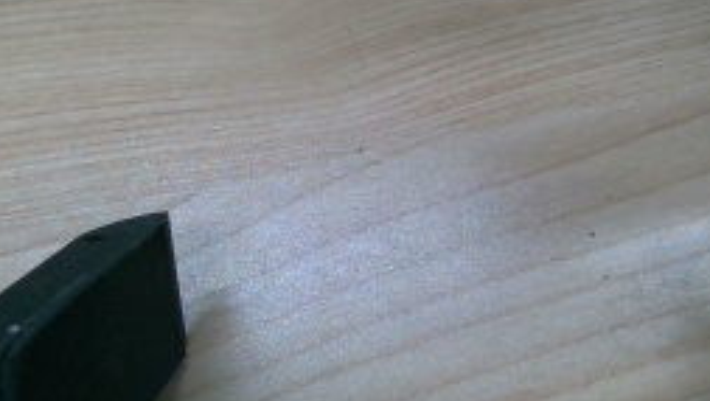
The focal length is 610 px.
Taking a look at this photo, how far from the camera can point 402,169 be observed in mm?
112

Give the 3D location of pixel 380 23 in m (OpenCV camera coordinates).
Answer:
(0.006, -0.037, 0.129)

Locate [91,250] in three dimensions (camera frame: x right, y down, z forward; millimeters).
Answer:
(-31, 6, 74)

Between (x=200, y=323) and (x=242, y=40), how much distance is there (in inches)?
2.36

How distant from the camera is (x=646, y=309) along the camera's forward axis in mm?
97

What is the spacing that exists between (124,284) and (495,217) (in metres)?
0.062

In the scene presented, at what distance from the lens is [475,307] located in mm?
99

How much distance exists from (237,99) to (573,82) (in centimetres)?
6.7

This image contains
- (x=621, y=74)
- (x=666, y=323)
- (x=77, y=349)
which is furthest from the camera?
(x=621, y=74)

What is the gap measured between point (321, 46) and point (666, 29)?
0.237ft

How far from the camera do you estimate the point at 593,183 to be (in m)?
0.108

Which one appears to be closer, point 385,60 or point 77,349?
point 77,349

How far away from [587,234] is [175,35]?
92 mm

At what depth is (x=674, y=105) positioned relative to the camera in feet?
0.375

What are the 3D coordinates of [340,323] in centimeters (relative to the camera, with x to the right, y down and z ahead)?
(-0.2, 2.0, 10.0)

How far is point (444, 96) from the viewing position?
119 millimetres

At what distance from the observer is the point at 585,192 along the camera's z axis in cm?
10.7

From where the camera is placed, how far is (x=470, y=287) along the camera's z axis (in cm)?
10.1

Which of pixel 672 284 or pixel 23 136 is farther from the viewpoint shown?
pixel 23 136

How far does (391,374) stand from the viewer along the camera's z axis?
95 mm

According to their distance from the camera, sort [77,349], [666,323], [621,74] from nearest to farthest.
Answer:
[77,349], [666,323], [621,74]

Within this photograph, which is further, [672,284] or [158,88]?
[158,88]

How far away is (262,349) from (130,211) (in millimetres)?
36
